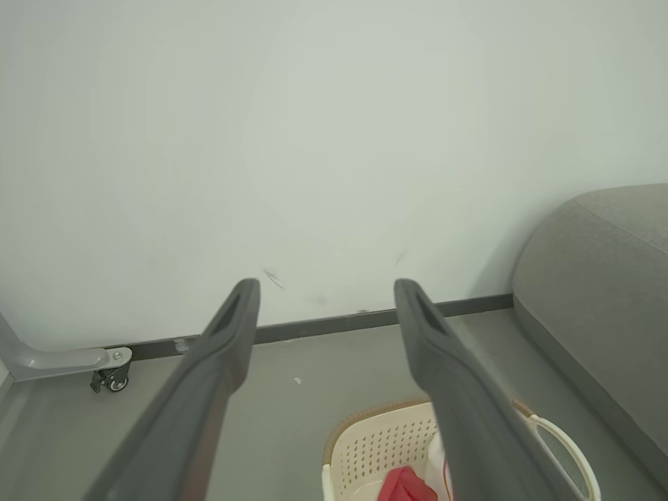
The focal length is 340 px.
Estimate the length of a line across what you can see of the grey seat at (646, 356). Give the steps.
Actual size ≈ 45.3 cm
Endpoints: (646, 186), (646, 464)
Size in pixels = 464 - 186 = 278 px
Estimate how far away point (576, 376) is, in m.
0.612
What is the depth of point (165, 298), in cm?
63.3
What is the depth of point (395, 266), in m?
0.708
